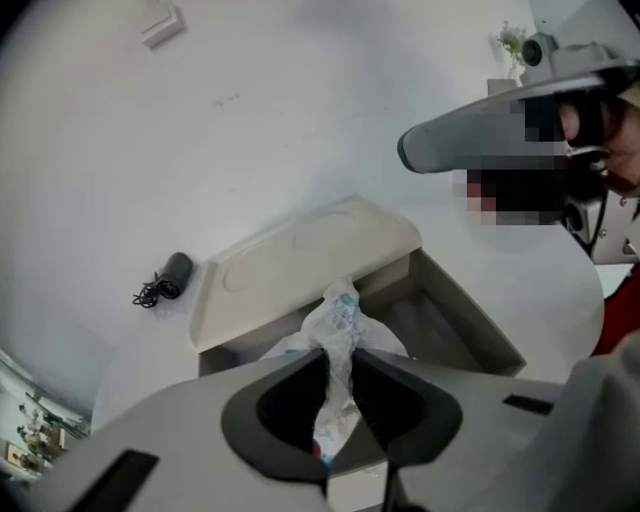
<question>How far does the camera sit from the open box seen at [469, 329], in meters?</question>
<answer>0.107 m</answer>
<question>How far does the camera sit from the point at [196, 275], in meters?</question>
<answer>0.417 m</answer>
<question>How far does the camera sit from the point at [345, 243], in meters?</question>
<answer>0.172 m</answer>
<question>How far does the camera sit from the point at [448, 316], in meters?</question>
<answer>0.133 m</answer>
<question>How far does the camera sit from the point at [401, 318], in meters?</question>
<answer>0.161 m</answer>
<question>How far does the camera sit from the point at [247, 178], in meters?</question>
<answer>0.386 m</answer>
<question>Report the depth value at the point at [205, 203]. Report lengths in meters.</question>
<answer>0.385 m</answer>
